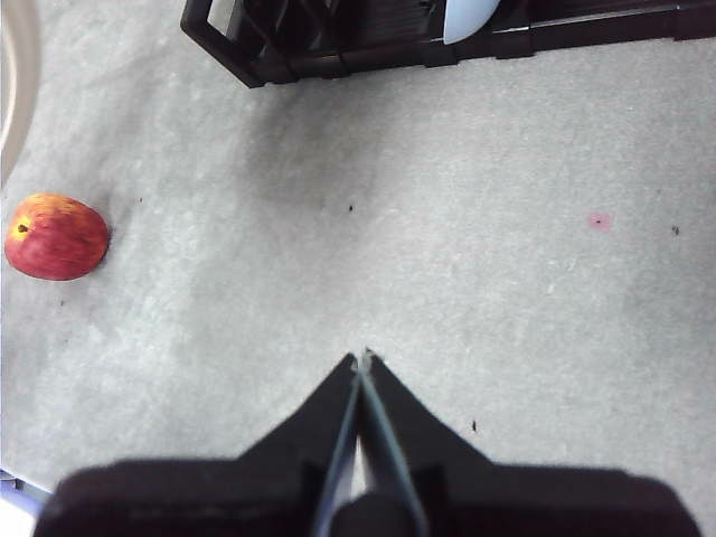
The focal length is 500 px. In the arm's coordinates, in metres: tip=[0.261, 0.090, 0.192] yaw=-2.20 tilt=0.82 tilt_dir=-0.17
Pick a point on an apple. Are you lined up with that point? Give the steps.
Apple: pixel (58, 237)
Going straight down, the gripper lands at: (509, 423)
Gap right in the picture ≈ -0.331 m
Gap up in the picture ≈ 0.144 m
Picture right, in the arm's axes = (cos(yaw), sin(yaw)) = (cos(-2.20), sin(-2.20)) = (-0.589, -0.808)
Picture up, in the arm's axes = (-sin(yaw), cos(yaw)) = (0.808, -0.589)
Move = gap right × picture right + gap up × picture up = -0.331 × (-0.589, -0.808) + 0.144 × (0.808, -0.589) = (0.311, 0.183) m
New position = tip + move = (0.261, 0.090) + (0.311, 0.183) = (0.572, 0.273) m
Distance to move = √(0.311² + 0.183²) = 0.361 m
Lined up (within 0.02 m)? 0.361 ≥ 0.02, so no
